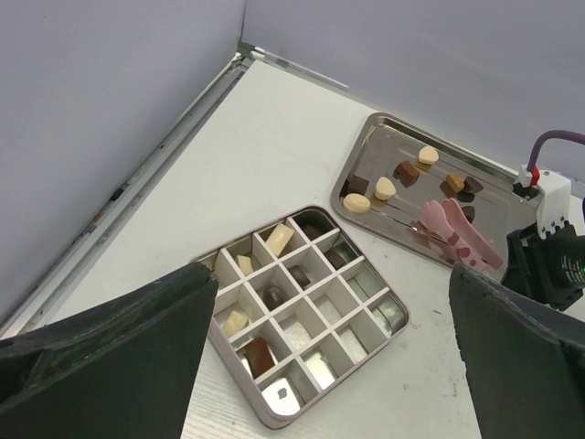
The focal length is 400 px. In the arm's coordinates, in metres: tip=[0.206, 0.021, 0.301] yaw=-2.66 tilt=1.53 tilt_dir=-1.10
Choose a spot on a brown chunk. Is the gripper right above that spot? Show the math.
Brown chunk: at (256, 349)
Going straight down, the gripper lands at: (246, 419)
Offset right in the image ≈ -0.001 m
Offset up in the image ≈ 0.056 m
Image right, in the arm's axes = (cos(yaw), sin(yaw)) = (cos(-2.66), sin(-2.66)) = (-0.886, -0.463)
Image up, in the arm's axes = (-sin(yaw), cos(yaw)) = (0.463, -0.886)
Move = offset right × image right + offset up × image up = -0.001 × (-0.886, -0.463) + 0.056 × (0.463, -0.886) = (0.027, -0.049) m
Goal = tip + move = (0.206, 0.021) + (0.027, -0.049) = (0.233, -0.028) m
Length of the move = √(0.027² + (-0.049)²) = 0.056 m
Lined up (within 0.02 m)? 0.056 ≥ 0.02, so no
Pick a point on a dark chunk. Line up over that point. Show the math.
Dark chunk: at (296, 272)
Going straight down, the gripper lands at: (246, 419)
Offset right in the image ≈ 0.031 m
Offset up in the image ≈ 0.150 m
Image right, in the arm's axes = (cos(yaw), sin(yaw)) = (cos(-2.66), sin(-2.66)) = (-0.886, -0.463)
Image up, in the arm's axes = (-sin(yaw), cos(yaw)) = (0.463, -0.886)
Move = offset right × image right + offset up × image up = 0.031 × (-0.886, -0.463) + 0.150 × (0.463, -0.886) = (0.042, -0.147) m
Goal = tip + move = (0.206, 0.021) + (0.042, -0.147) = (0.248, -0.126) m
Length of the move = √(0.042² + (-0.147)²) = 0.153 m
Already lined up (within 0.02 m)? 0.153 ≥ 0.02, so no
